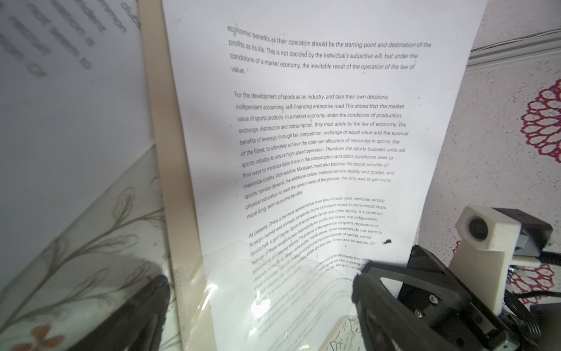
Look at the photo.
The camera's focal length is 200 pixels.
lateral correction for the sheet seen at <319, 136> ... Right.
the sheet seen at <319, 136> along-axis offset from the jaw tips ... 9.6 cm.
